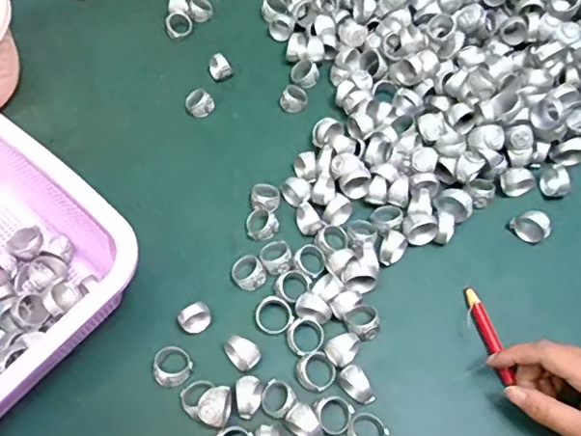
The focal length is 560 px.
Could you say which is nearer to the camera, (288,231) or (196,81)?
(288,231)

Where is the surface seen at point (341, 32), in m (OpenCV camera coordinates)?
(0.047, -0.173, 0.523)

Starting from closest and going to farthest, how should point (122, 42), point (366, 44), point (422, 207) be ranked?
point (422, 207), point (366, 44), point (122, 42)

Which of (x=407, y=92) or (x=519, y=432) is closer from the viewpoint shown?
(x=519, y=432)

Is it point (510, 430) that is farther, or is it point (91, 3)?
point (91, 3)

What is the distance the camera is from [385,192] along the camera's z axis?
1.488 feet

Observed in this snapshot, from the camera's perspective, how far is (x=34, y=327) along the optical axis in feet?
1.326

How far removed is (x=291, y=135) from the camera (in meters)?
0.500

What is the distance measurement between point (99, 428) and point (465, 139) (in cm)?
35.2

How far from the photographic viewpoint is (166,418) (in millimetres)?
390

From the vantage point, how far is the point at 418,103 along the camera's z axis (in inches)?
19.43

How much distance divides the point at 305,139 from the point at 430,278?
163mm

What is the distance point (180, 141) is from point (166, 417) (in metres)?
0.244

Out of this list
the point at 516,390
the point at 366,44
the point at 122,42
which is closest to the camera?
the point at 516,390

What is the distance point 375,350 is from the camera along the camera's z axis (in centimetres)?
40.5

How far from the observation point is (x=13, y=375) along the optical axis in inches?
14.35

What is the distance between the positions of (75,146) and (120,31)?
144mm

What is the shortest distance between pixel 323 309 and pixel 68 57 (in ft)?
1.218

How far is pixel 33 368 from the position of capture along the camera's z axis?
1.211ft

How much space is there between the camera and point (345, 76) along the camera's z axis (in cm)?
51.4

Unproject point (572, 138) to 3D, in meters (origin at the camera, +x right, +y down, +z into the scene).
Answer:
(0.233, -0.066, 0.462)

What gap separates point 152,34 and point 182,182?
0.606 ft

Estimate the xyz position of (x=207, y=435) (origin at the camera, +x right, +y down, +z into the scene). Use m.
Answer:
(-0.057, 0.149, 0.384)
